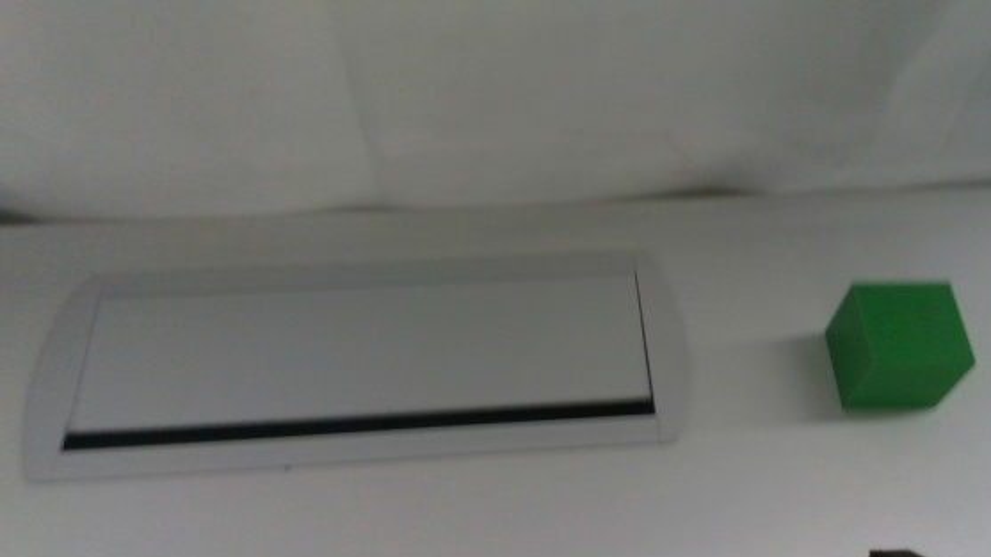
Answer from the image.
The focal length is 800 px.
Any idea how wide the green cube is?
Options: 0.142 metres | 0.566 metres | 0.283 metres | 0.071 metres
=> 0.071 metres
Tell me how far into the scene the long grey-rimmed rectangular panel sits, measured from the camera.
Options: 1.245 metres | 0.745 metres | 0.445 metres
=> 0.445 metres
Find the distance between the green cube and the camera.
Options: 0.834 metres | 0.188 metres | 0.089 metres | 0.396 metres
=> 0.396 metres
